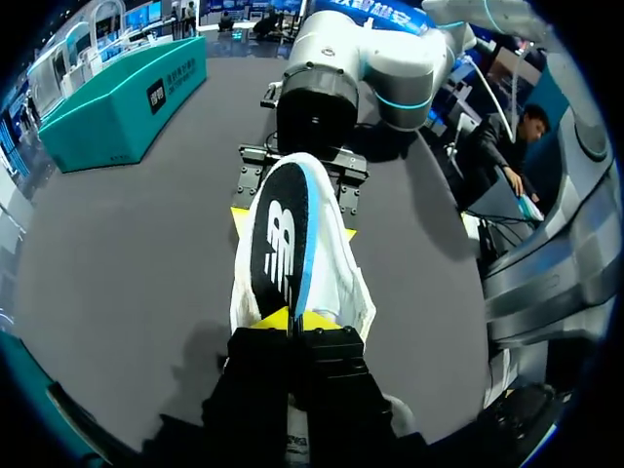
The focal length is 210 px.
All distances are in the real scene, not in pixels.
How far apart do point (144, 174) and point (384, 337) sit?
0.41 meters

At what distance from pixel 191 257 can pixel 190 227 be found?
39 millimetres

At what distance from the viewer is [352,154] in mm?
192

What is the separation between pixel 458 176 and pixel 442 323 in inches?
56.71

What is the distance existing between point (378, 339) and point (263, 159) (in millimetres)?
230

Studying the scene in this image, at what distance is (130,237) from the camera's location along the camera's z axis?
195mm

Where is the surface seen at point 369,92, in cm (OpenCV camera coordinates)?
(20.5, -45.5, 52.9)

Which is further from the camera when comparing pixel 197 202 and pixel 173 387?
pixel 197 202

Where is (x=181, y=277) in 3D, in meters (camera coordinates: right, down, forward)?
(-0.135, 0.048, 0.193)

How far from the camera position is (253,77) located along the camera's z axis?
44.2 centimetres

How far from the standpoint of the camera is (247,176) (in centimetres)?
18.9

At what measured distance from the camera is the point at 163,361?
0.476 feet

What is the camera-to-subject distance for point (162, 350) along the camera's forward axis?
0.494 ft

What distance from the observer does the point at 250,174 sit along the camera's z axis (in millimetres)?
190

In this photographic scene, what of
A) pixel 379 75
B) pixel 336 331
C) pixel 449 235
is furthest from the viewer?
pixel 449 235

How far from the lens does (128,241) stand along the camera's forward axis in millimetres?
192

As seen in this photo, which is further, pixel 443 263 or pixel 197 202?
pixel 443 263
